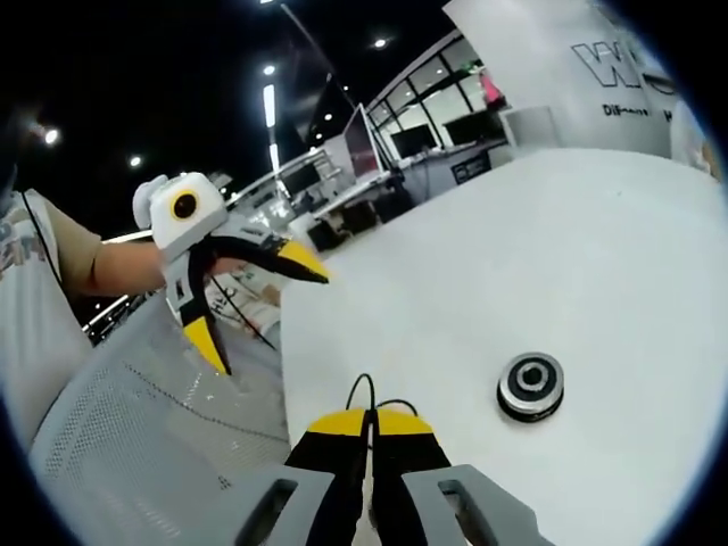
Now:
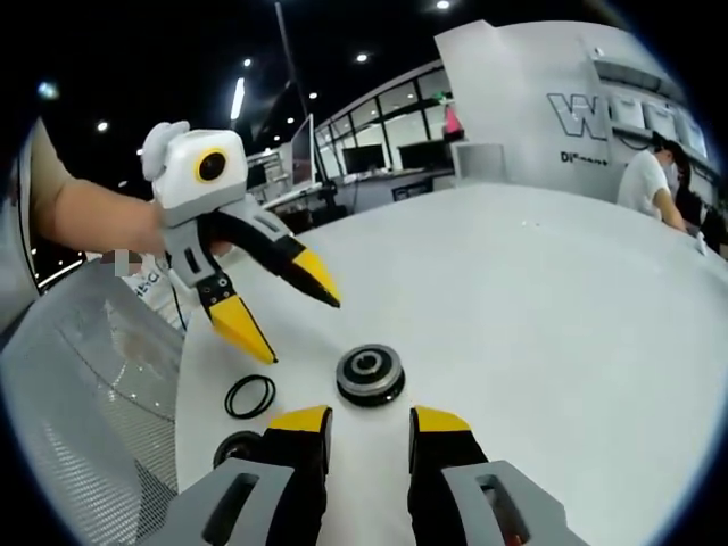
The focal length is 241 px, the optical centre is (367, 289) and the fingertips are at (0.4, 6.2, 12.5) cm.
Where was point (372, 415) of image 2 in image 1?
[530, 430]
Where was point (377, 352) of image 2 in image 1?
[541, 363]
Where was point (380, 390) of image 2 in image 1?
[543, 407]
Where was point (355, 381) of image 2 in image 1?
[519, 396]
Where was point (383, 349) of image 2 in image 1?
[547, 360]
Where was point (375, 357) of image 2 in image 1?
[541, 370]
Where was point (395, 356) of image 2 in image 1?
[558, 368]
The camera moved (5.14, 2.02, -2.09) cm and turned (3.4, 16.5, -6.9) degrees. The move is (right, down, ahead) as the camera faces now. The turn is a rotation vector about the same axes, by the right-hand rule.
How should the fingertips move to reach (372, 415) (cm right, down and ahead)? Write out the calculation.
Match in image 1: (530, 430)
Lens distortion: too large to triangulate
Depth ~ 13.3 cm
Right of the camera ~ 0.3 cm
Down from the camera ~ 7.7 cm
From the fingertips = (right, down, depth) - fingertips = (0.3, 7.7, 13.3) - (0.4, 6.2, 12.5) = (-0.1, 1.5, 0.8) cm
If I closed now, would that point be between the fingertips? maybe
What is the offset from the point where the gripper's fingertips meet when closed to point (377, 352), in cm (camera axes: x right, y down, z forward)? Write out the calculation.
Match in image 1: (541, 363)
Lens distortion: too large to triangulate
Depth ~ 15.5 cm
Right of the camera ~ 0.6 cm
Down from the camera ~ 4.2 cm
From the fingertips = (right, down, depth) - fingertips = (0.6, 4.2, 15.5) - (0.4, 6.2, 12.5) = (0.2, -2.0, 3.0) cm
If I closed now, would that point be between the fingertips? no
